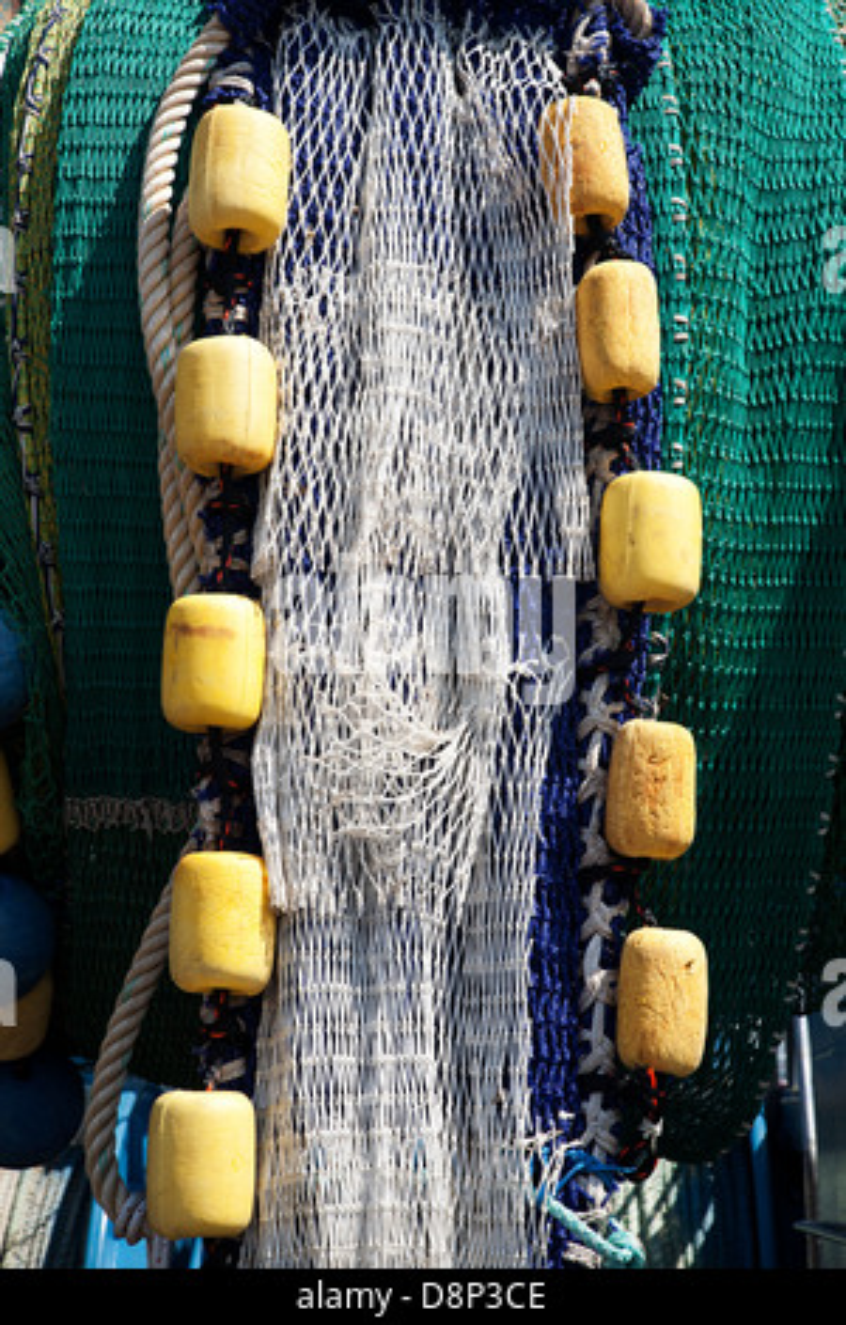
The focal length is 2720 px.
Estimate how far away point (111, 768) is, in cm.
266.3
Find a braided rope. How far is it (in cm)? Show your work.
Position in the image: (187, 553)
Edges: (119, 1230), (212, 21)
Size in pixels = √((212 - 119)² + (1230 - 21)²) = 1213 px
Real size ≈ 115.2 cm
Distance from the camera = focal length · real size / size in pixels = 2720 · 115.2 / 1213 = 258.3 cm
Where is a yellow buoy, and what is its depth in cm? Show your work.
Position in the image: (664, 1002)
Edges: (661, 928), (664, 1069)
Size in pixels = √((664 - 661)² + (1069 - 928)²) = 141 px
Real size ≈ 12.6 cm
Distance from the camera = focal length · real size / size in pixels = 2720 · 12.6 / 141 = 243.1 cm
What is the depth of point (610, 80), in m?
2.61
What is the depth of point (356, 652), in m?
2.47
